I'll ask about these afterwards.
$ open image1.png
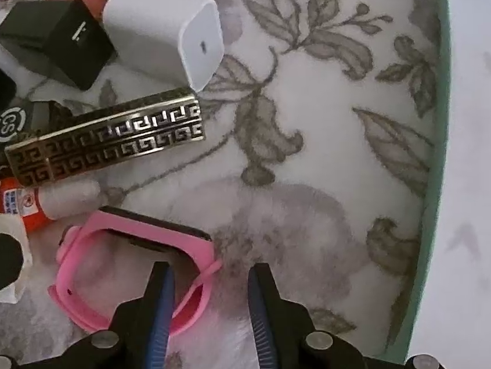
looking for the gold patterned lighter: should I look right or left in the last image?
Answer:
Left
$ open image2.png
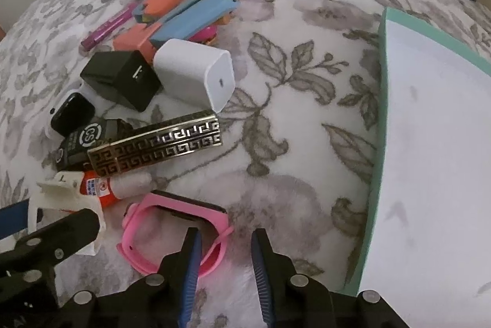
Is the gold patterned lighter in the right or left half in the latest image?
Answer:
Left
